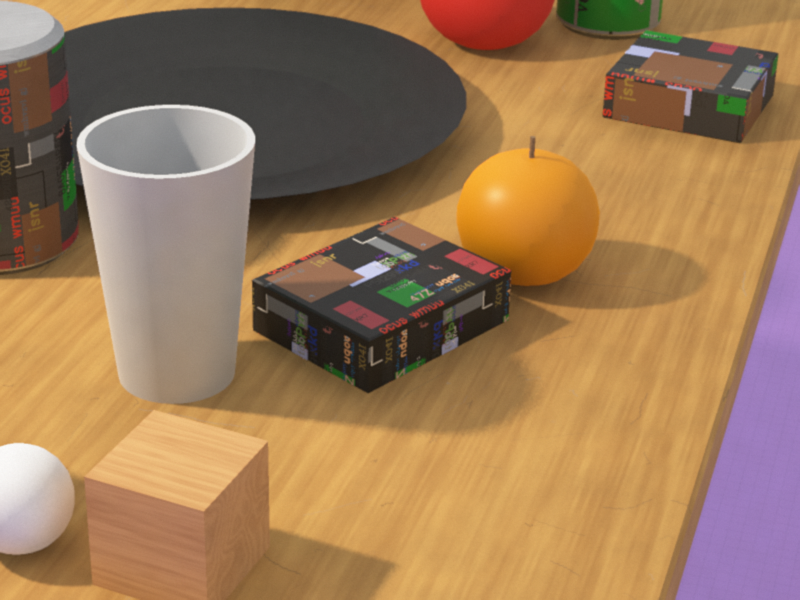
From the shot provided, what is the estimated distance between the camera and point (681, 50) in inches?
40.62

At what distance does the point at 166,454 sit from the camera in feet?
2.075

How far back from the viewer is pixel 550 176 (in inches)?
31.91

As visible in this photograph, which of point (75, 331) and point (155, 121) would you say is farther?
point (75, 331)

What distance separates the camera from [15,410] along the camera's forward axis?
0.740 meters

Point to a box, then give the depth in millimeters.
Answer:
[690, 86], 985 millimeters

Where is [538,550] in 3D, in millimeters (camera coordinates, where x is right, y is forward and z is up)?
(51, 666, -92)

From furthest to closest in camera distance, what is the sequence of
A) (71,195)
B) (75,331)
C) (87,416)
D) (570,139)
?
(570,139) → (71,195) → (75,331) → (87,416)

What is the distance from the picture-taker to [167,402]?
0.746 meters

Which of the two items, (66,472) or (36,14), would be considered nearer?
(66,472)

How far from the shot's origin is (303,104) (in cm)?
101.1

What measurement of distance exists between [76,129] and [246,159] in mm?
292

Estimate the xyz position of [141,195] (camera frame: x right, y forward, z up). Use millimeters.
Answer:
(-99, 690, 40)

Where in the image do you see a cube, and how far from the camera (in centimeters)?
[178, 510], 60.8 centimeters

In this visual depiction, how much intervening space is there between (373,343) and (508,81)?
1.153 ft

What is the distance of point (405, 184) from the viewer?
0.933 metres

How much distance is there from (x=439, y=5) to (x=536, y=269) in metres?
0.301

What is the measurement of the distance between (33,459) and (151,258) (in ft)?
0.336

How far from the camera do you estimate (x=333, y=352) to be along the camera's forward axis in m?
0.763
